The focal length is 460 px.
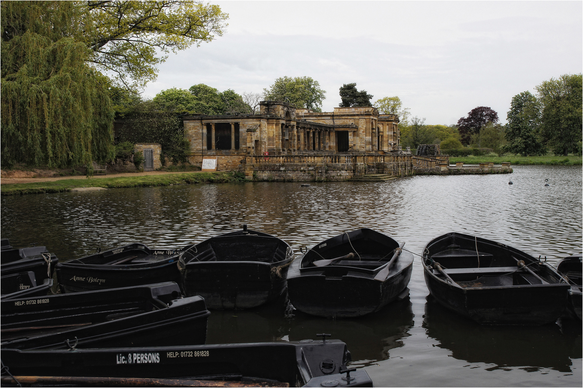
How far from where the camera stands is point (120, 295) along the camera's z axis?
5922 millimetres

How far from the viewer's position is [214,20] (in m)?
30.0

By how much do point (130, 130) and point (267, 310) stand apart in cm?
3420

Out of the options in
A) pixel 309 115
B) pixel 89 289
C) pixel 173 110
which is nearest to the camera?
pixel 89 289

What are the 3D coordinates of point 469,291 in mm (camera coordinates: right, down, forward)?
(2570, 1403, 6637)

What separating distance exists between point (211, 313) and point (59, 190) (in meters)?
20.1

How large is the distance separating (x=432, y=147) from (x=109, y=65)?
1671 inches

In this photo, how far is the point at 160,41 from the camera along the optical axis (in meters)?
28.5

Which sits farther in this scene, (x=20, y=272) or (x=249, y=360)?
(x=20, y=272)

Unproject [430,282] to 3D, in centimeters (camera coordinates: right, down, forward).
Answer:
(230, 146, 760)

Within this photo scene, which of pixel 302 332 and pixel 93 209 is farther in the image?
pixel 93 209

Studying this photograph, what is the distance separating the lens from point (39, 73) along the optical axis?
56.8ft

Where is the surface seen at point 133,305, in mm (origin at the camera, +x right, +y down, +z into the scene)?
(-2049, 1446, 5938)

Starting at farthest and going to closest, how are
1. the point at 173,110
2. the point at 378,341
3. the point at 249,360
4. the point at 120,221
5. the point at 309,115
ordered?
the point at 309,115 → the point at 173,110 → the point at 120,221 → the point at 378,341 → the point at 249,360

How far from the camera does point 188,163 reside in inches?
1578

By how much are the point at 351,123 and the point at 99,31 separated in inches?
1371

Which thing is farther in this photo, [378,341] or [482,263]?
[482,263]

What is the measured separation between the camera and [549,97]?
221 feet

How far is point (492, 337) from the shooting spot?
21.2 ft

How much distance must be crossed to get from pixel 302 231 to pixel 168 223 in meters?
4.71

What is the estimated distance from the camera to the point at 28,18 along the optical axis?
17.8 meters

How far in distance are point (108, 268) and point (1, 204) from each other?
1480cm

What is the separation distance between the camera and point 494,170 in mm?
44969
